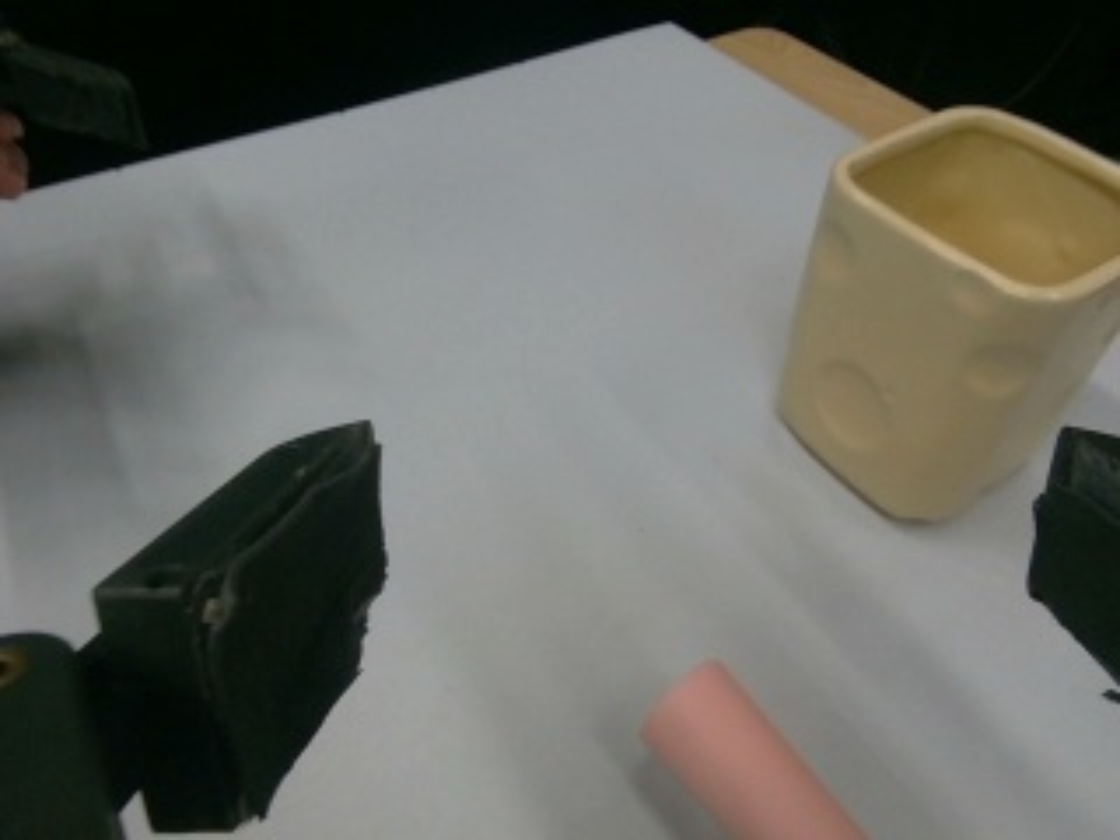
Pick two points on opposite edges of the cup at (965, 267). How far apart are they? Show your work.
Real size ~ 12.9 cm
Edges: (822, 461), (1062, 138)
Size in pixels = sqrt((1062 - 822)**2 + (461 - 138)**2) = 402 px
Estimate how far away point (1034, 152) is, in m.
0.24
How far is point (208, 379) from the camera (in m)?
0.31
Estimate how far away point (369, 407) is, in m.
0.30
